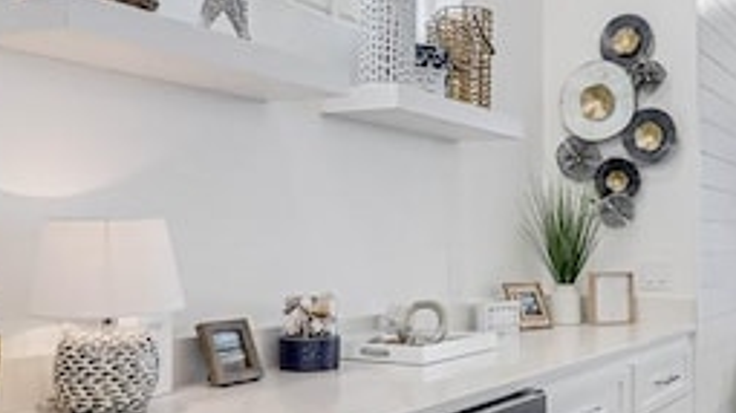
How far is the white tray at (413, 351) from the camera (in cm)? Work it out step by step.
Opposite edges: (348, 356), (498, 345)
Physical size ≈ 39.1 cm
Apparent size = √((498 − 348)² + (356 − 345)²) = 150 px
Focal length ≈ 930 px
Depth = focal length × physical size ÷ apparent size = 930 × 39.1 ÷ 150 = 242.4 cm
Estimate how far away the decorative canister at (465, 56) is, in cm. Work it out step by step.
Opposite edges: (462, 4), (462, 103)
Physical size ≈ 30.8 cm
Apparent size = 103 − 4 = 99 px
Depth = focal length × physical size ÷ apparent size = 930 × 30.8 ÷ 99 = 289.3 cm
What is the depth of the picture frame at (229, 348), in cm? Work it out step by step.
Opposite edges: (221, 319), (237, 385)
Physical size ≈ 15.2 cm
Apparent size = √((237 − 221)² + (385 − 319)²) = 68 px
Depth = focal length × physical size ÷ apparent size = 930 × 15.2 ÷ 68 = 207.9 cm
